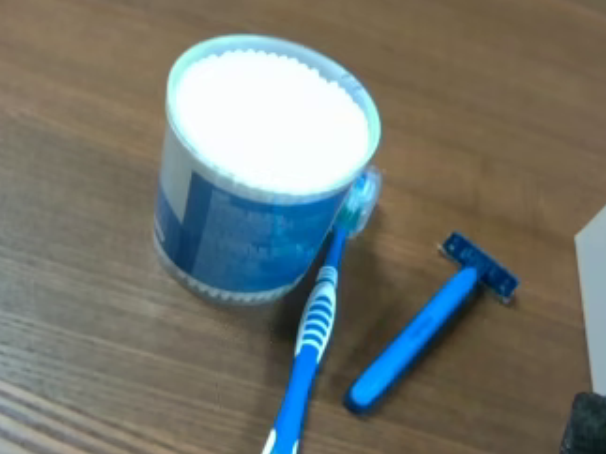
From the camera's viewpoint, is point <287, 323> closer in than point <19, 428>? Format: JSON
Answer: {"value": false}
Along the viewing direction, how far away is point <396, 295> (mm)? Format: JSON
Answer: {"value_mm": 290}
I need the actual distance from point <396, 295> to point <218, 394>, not the on-screen one. [mm] Format: JSON
Answer: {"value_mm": 99}
